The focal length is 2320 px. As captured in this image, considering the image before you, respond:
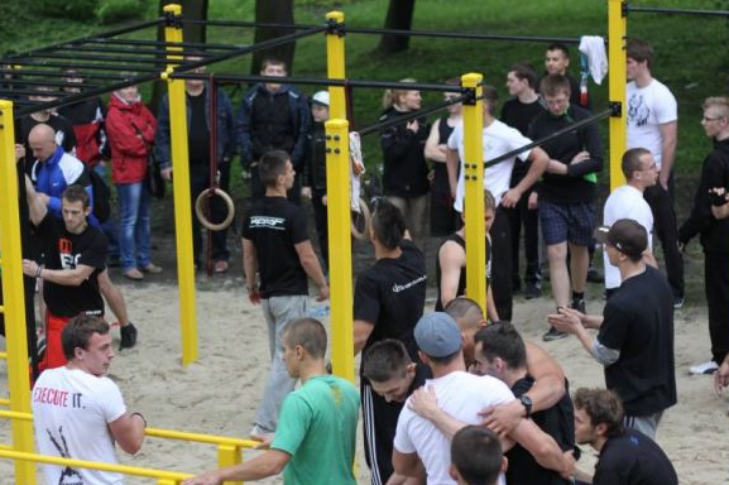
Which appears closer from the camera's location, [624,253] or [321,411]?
[321,411]

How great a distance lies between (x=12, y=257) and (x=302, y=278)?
268 cm

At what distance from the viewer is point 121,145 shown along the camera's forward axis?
1931cm

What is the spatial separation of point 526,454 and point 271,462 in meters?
1.18

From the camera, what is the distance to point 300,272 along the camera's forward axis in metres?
14.8

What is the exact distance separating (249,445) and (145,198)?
10.4m

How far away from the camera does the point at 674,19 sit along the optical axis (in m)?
33.1

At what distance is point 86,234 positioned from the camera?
15204mm

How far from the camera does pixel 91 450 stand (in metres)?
10.0

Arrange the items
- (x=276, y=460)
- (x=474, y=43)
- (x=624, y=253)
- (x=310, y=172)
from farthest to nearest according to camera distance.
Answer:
(x=474, y=43) → (x=310, y=172) → (x=624, y=253) → (x=276, y=460)

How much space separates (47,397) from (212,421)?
18.6ft

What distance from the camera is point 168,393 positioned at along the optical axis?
16.4m

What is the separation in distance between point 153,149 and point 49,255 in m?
4.75

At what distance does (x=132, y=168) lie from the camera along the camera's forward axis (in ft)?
63.6

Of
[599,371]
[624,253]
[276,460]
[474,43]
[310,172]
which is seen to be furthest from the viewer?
[474,43]

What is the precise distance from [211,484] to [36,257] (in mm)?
7220

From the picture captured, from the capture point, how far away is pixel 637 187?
14598 mm

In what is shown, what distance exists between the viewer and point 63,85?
14193 millimetres

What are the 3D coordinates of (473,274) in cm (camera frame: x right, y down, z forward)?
(61, 18, 1309)

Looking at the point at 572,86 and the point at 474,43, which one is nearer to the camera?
the point at 572,86

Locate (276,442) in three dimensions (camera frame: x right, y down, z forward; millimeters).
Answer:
(-361, 817, 9451)

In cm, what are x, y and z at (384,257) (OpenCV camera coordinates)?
(11, 8, 1260)

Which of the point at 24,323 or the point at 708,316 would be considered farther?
the point at 708,316
